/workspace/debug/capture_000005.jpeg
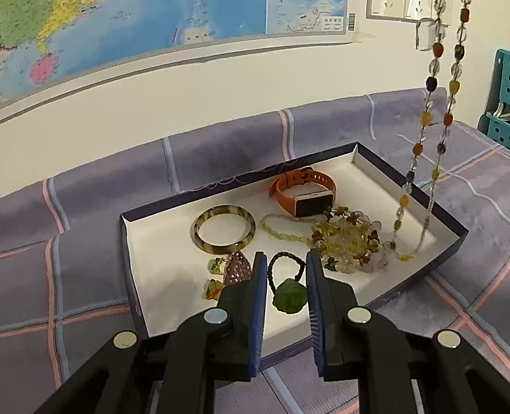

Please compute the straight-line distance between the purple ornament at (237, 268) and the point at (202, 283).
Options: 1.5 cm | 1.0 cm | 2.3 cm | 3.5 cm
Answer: 3.5 cm
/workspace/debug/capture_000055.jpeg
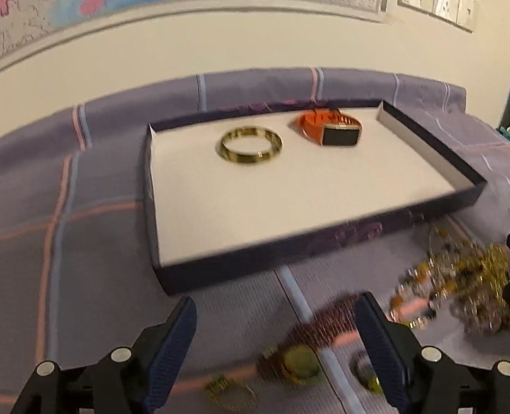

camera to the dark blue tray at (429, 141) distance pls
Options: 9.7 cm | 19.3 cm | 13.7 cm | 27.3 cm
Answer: 27.3 cm
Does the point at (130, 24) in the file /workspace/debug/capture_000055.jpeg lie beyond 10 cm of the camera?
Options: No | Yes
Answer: Yes
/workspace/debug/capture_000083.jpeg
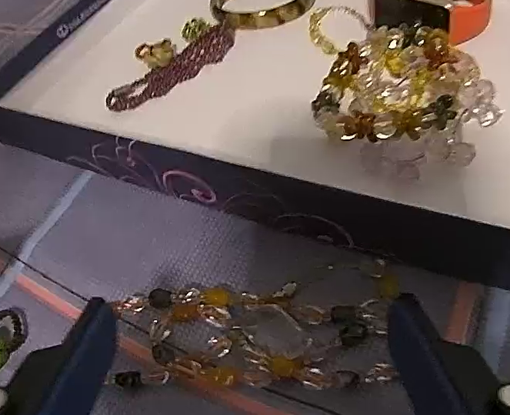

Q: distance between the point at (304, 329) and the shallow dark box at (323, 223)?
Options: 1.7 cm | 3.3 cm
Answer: 3.3 cm
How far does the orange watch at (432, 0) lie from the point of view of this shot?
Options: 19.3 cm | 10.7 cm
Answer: 19.3 cm
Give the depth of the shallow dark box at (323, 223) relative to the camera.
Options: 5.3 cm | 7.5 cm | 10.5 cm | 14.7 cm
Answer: 14.7 cm
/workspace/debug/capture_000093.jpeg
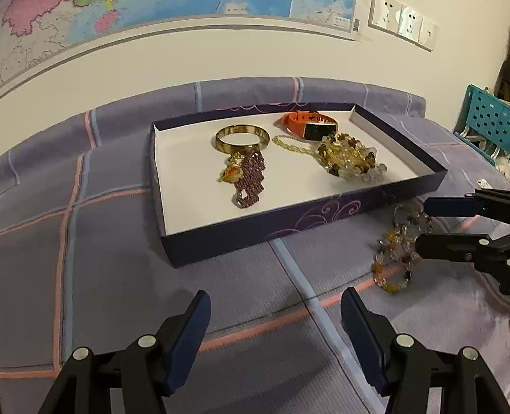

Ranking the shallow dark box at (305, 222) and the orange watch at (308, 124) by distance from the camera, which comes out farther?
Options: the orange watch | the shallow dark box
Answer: the orange watch
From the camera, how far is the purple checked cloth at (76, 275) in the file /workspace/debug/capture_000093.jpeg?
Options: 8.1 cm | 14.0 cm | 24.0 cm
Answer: 14.0 cm
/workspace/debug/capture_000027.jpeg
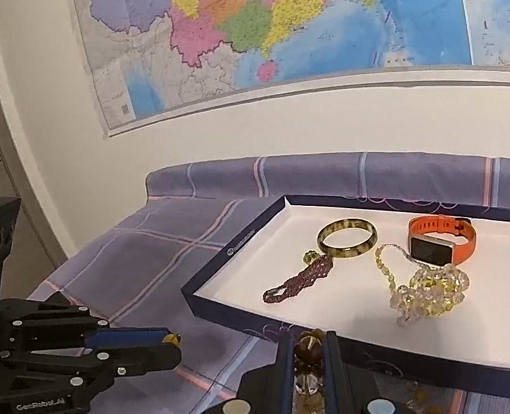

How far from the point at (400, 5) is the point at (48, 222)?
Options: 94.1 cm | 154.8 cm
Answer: 154.8 cm
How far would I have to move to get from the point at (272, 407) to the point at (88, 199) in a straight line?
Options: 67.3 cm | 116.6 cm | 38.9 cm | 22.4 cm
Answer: 116.6 cm
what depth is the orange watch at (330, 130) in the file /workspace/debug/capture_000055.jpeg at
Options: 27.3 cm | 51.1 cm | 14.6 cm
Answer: 27.3 cm
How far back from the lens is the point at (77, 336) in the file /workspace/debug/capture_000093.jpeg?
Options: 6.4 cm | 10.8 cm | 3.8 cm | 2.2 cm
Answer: 10.8 cm
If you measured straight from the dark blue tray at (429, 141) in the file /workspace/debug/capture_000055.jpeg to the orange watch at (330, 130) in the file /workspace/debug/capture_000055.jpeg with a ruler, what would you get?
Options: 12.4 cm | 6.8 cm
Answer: 12.4 cm
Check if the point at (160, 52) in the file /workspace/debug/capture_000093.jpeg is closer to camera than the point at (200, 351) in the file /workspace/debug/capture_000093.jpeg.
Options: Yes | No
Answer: No
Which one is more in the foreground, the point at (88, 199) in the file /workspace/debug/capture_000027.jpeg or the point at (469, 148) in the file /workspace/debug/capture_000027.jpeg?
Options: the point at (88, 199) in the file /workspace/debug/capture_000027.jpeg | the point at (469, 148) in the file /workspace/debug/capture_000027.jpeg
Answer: the point at (469, 148) in the file /workspace/debug/capture_000027.jpeg
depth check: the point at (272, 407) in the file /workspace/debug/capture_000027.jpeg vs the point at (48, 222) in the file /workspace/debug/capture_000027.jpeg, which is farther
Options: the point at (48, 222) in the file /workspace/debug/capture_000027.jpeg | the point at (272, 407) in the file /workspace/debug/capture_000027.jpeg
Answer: the point at (48, 222) in the file /workspace/debug/capture_000027.jpeg
